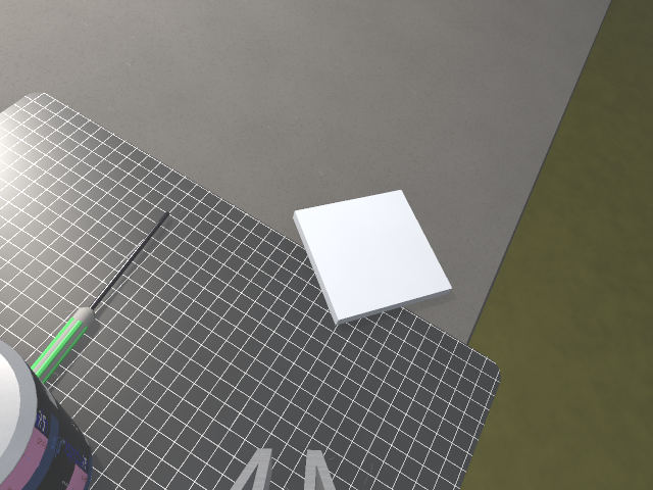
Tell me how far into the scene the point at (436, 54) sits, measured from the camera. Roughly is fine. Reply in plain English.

Close to 521 mm.

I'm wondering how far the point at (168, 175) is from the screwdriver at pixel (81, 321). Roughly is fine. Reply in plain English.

Best guess: 125 mm.

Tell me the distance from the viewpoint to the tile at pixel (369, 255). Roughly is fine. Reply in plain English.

About 375 mm from the camera.

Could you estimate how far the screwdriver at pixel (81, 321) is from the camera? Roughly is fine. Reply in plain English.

I'd say 310 mm.

